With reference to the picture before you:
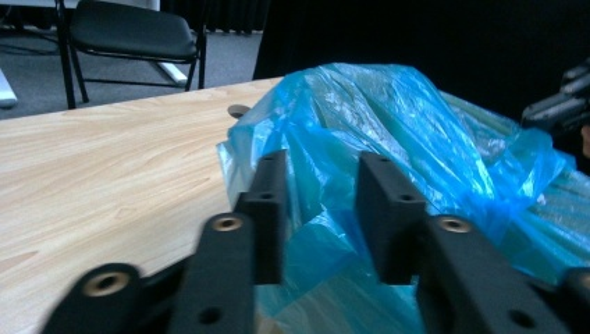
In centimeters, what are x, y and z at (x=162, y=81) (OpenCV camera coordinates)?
(-70.3, -45.6, 160.7)

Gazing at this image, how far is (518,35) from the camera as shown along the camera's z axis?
984mm

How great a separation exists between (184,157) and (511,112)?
45.01 inches

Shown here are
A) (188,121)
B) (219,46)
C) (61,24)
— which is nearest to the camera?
(188,121)

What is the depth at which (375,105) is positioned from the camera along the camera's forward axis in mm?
181

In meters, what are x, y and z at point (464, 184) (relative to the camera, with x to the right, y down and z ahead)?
(0.089, 0.009, 0.156)

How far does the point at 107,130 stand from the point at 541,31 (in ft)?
4.053

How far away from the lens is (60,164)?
0.323 metres

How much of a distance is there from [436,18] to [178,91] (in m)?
1.261

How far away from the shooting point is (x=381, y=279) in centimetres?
8.2

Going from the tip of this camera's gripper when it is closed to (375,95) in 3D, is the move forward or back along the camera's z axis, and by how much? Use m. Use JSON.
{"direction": "forward", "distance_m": 0.072}

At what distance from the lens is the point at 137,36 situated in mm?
989

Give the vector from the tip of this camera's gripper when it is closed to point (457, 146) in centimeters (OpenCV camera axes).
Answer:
(8.5, -1.8, 6.3)

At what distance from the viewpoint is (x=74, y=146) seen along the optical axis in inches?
13.66

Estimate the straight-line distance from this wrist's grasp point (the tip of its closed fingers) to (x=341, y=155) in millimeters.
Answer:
18

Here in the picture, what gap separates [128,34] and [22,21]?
1.152m

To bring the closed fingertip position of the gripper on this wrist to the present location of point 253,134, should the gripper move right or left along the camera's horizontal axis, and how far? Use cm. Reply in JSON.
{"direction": "left", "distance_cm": 2.6}

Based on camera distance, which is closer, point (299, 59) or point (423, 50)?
point (423, 50)

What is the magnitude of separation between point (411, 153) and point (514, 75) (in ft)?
3.737

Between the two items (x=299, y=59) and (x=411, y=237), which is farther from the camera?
(x=299, y=59)

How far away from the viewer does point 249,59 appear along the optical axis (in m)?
2.199

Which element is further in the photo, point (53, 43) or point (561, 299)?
point (53, 43)

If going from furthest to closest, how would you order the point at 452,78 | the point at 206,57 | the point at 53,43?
the point at 206,57 > the point at 53,43 > the point at 452,78

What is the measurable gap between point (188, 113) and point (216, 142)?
3.09 inches

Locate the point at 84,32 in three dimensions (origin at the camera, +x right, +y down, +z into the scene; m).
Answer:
(-0.638, -0.408, 0.910)

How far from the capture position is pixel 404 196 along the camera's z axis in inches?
3.08

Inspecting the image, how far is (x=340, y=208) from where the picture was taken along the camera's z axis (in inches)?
4.02
